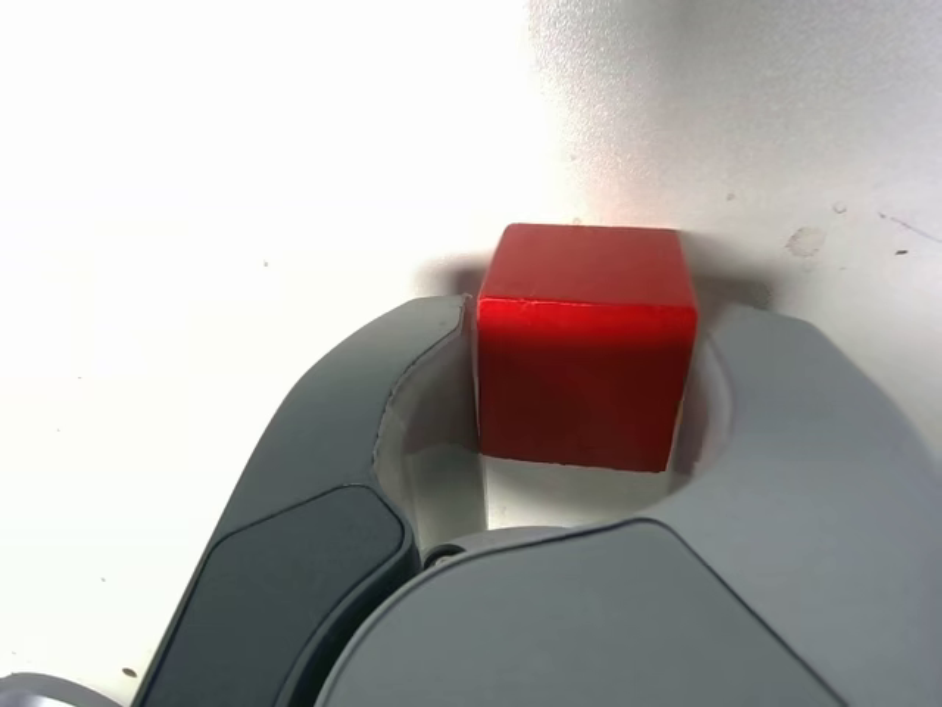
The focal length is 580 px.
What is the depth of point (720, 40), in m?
0.108
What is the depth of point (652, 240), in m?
0.123
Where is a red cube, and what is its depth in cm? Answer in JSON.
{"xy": [586, 308], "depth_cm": 10.0}
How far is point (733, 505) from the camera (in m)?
0.064
